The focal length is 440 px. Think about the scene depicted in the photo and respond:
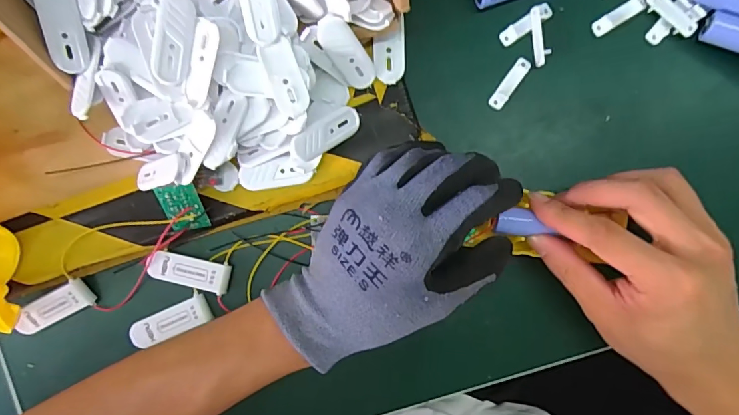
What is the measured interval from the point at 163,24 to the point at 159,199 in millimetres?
103

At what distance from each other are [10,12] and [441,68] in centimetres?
24.7

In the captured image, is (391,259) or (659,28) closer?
(391,259)

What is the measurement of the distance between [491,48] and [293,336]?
227 mm

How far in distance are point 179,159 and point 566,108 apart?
253 mm

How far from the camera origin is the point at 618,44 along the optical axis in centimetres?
30.5

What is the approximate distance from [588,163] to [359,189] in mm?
165

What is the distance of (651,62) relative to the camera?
30.6cm

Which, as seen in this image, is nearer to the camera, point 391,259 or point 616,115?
point 391,259

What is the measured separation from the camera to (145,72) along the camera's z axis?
0.251m

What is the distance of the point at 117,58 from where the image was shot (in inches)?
9.72

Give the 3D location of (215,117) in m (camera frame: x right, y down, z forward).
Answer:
(-0.091, -0.053, 0.259)

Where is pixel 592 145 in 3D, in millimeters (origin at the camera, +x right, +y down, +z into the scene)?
(150, -41, 307)

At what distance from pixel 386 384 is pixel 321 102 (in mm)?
212

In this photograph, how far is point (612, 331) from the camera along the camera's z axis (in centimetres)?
26.6

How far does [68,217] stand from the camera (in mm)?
290

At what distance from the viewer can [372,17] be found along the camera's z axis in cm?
26.0

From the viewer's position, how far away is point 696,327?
0.236m

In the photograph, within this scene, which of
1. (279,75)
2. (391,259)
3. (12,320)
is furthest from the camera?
(12,320)

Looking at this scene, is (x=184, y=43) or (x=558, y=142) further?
(x=558, y=142)

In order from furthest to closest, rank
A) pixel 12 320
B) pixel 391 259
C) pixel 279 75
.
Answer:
pixel 12 320, pixel 279 75, pixel 391 259

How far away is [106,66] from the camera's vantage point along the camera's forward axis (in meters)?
0.248

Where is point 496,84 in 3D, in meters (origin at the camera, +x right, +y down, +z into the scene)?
(0.085, -0.082, 0.305)
